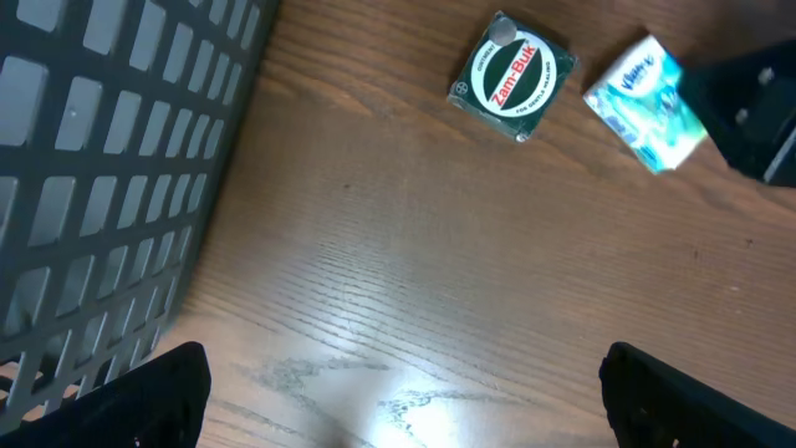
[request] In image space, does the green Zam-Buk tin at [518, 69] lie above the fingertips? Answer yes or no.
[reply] yes
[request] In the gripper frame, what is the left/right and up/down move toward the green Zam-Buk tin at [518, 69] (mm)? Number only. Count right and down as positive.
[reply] (77, -48)
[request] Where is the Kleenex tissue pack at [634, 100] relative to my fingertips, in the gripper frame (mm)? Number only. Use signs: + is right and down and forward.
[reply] (152, -30, 200)
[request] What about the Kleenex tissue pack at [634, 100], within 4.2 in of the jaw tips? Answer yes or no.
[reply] no
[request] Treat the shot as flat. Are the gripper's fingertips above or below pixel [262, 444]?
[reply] above
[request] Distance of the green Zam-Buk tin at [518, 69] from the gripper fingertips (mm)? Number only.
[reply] 229
